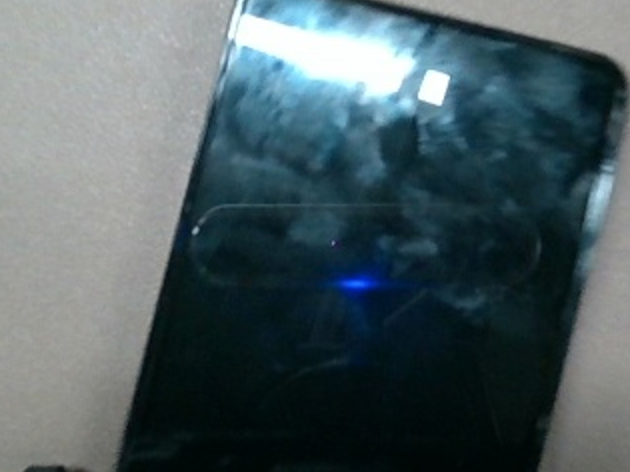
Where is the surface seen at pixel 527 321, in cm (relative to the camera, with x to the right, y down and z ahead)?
(3.7, 1.5, 13.2)

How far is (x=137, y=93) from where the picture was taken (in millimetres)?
156

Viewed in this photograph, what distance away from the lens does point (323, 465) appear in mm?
135

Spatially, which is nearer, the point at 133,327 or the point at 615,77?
the point at 615,77

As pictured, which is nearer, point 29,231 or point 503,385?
point 503,385

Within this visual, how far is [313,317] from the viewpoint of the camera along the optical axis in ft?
0.443

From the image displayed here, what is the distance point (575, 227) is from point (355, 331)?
42mm

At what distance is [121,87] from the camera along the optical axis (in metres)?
0.156

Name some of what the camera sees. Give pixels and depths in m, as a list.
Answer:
- slim black slab phone (369,325): 0.134 m

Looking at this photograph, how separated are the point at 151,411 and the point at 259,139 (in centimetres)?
5.1

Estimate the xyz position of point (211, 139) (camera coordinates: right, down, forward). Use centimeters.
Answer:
(-1.8, -1.7, 13.7)

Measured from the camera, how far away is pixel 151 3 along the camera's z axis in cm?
15.7

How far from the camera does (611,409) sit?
141 mm

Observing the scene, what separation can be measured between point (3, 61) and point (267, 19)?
0.061 m

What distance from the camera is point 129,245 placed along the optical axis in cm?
15.4

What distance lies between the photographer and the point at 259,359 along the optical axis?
0.136 meters

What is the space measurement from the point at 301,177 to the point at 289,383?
0.117 feet
